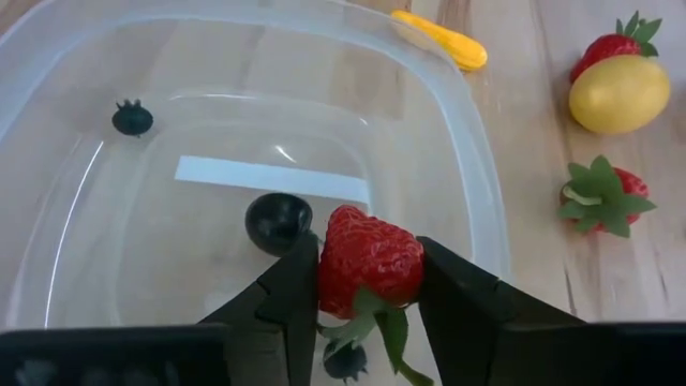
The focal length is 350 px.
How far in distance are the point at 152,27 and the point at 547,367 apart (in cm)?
21.9

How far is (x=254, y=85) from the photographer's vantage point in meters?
0.18

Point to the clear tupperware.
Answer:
(471,183)

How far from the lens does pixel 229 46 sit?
0.618ft

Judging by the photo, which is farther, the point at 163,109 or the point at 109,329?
the point at 163,109

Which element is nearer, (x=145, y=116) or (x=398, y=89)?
(x=145, y=116)

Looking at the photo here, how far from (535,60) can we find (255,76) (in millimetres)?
185

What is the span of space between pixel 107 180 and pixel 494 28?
0.25m

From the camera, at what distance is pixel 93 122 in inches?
6.25

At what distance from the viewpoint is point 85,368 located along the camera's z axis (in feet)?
0.12

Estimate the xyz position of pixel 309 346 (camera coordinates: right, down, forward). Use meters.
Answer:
(-0.008, 0.037, 0.084)

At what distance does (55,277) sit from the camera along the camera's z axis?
0.13m

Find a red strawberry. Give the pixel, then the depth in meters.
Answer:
(369,263), 0.092 meters

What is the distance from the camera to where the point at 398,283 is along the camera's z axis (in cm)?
9.2

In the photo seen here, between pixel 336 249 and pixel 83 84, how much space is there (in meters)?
0.15

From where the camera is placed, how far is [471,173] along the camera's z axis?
0.19 metres

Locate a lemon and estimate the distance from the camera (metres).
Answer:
(620, 93), 0.184 metres

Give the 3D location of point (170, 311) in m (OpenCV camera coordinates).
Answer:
(-0.067, 0.047, 0.136)

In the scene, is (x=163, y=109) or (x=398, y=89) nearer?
(x=163, y=109)

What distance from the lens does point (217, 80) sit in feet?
0.59
